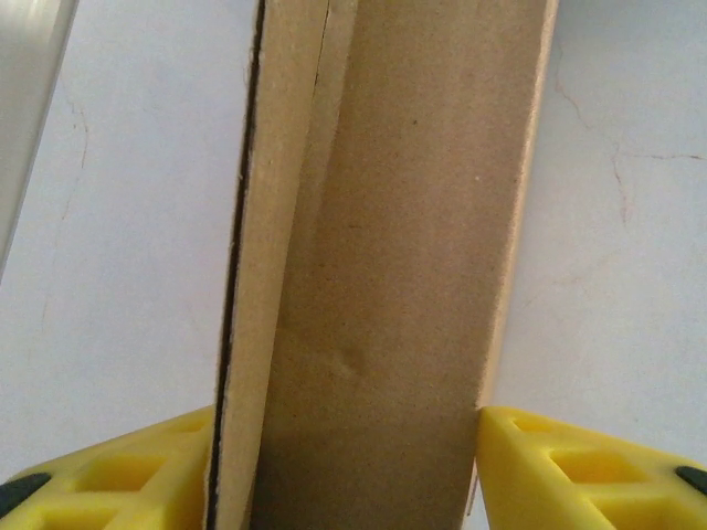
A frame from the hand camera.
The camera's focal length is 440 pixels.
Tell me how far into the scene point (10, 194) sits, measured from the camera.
Around 422 mm.
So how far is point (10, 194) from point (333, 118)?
Around 470 mm.
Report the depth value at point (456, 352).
Around 89 mm.
